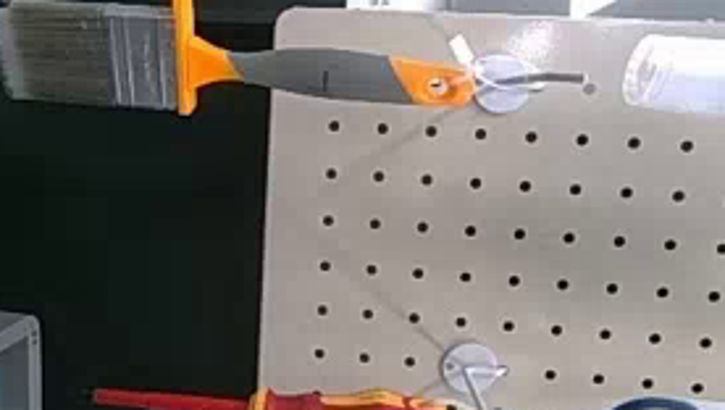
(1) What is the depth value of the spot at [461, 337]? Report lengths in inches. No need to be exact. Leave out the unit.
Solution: 14
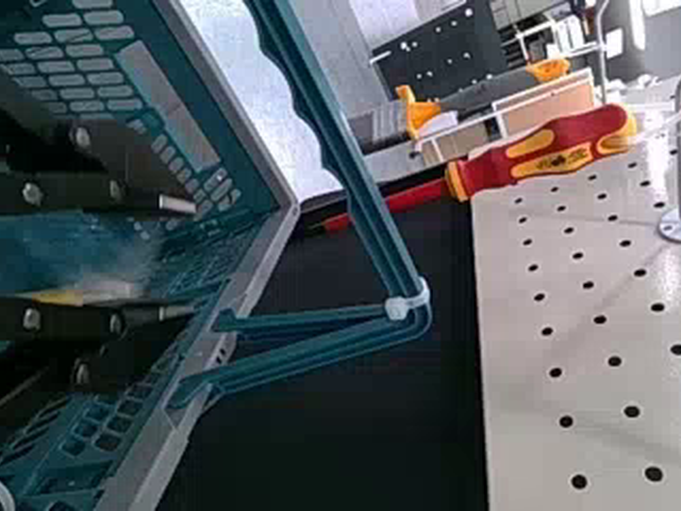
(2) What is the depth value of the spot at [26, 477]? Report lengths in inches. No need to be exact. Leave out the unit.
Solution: 9
